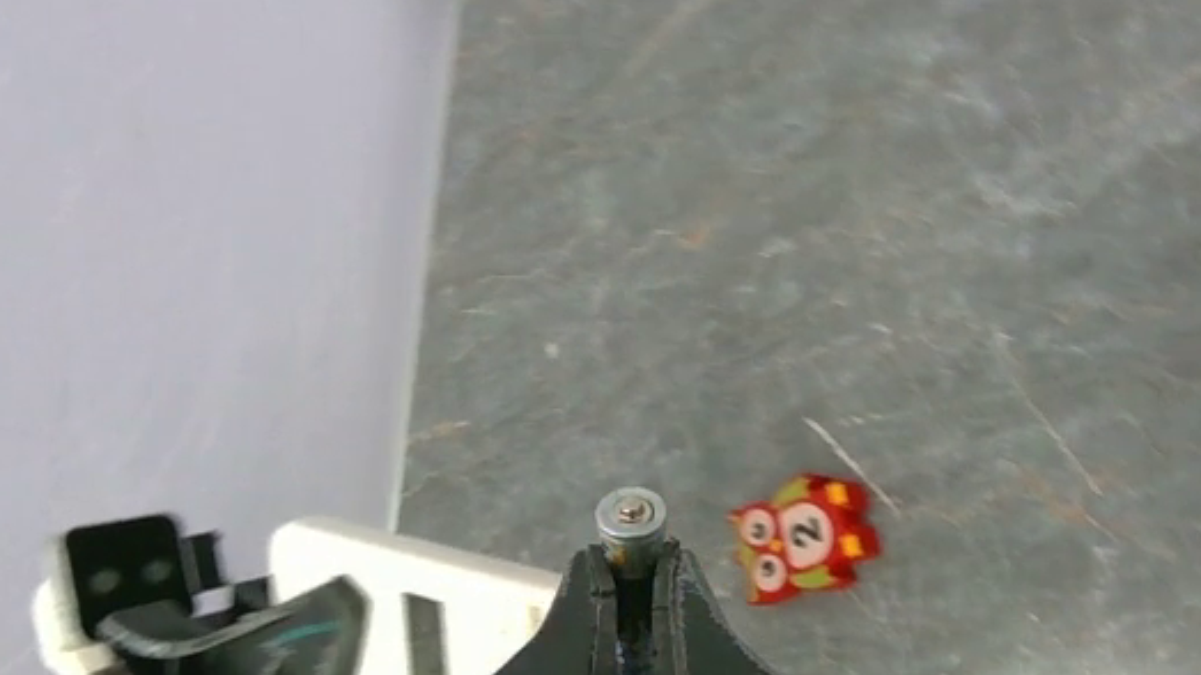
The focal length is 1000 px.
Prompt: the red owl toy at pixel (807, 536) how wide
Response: 66 mm wide.

